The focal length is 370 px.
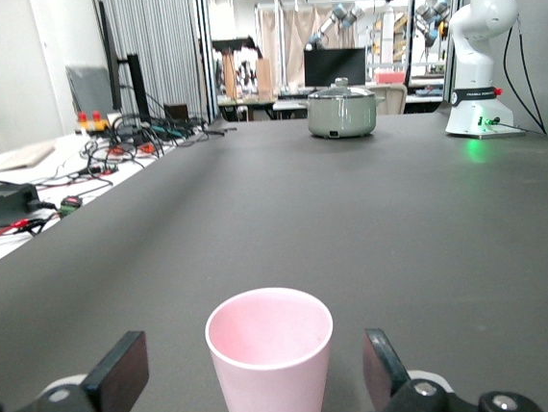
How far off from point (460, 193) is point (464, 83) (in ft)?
2.148

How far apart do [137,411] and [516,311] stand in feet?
1.116

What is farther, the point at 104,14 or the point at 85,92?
the point at 85,92

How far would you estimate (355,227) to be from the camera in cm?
55.5

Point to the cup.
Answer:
(269,365)

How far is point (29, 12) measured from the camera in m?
2.366

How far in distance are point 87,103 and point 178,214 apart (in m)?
2.384

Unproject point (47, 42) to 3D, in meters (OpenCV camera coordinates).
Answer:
(-1.452, -1.045, 2.422)

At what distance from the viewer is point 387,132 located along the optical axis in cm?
135.8

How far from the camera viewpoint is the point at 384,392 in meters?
0.122

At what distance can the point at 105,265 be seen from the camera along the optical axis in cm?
48.9

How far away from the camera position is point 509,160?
2.878 feet

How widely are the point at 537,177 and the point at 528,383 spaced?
23.85 inches

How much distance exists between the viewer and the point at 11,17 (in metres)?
2.383

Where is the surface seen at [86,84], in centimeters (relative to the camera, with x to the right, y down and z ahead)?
(-131.4, -85.0, 263.2)

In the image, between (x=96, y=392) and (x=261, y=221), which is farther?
(x=261, y=221)

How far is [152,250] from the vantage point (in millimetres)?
523

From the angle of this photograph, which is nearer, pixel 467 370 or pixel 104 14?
pixel 467 370
